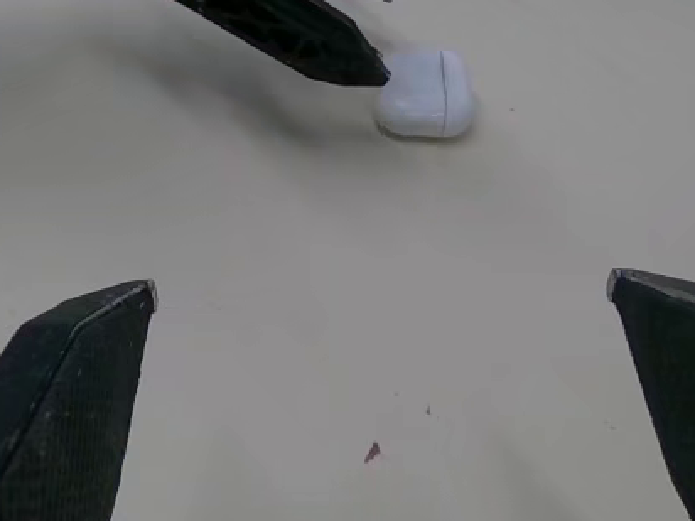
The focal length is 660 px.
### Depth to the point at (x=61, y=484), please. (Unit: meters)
Roughly 0.068 meters.

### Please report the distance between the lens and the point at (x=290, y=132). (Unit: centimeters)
Approximately 29.2 centimeters.

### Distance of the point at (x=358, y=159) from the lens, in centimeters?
28.6 centimeters or so.

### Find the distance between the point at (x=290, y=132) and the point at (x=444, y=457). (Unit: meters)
roughly 0.157 meters

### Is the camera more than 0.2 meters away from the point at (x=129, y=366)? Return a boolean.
false

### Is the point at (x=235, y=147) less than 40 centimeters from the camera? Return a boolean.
true

